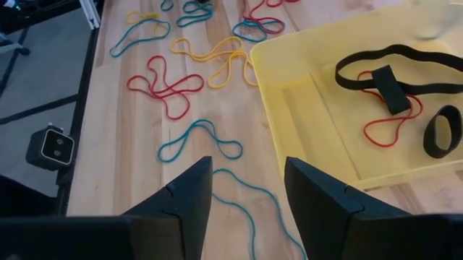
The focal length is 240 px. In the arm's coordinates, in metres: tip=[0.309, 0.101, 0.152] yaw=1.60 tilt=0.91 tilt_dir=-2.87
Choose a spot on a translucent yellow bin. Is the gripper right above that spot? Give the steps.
Translucent yellow bin: pixel (320, 113)
Spot straight below the gripper: (285, 219)
Error right in the picture ≈ 0.056 m
Error up in the picture ≈ 0.123 m
Picture right, in the arm's axes = (cos(yaw), sin(yaw)) = (cos(1.60), sin(1.60)) = (-0.029, 1.000)
Picture up, in the arm's axes = (-sin(yaw), cos(yaw)) = (-1.000, -0.029)
Move = error right × picture right + error up × picture up = 0.056 × (-0.029, 1.000) + 0.123 × (-1.000, -0.029) = (-0.125, 0.052) m
New position = tip + move = (0.309, 0.101) + (-0.125, 0.052) = (0.184, 0.153) m
Distance to move = √((-0.125)² + 0.052²) = 0.135 m
Lined up (within 0.02 m)? 0.135 ≥ 0.02, so no
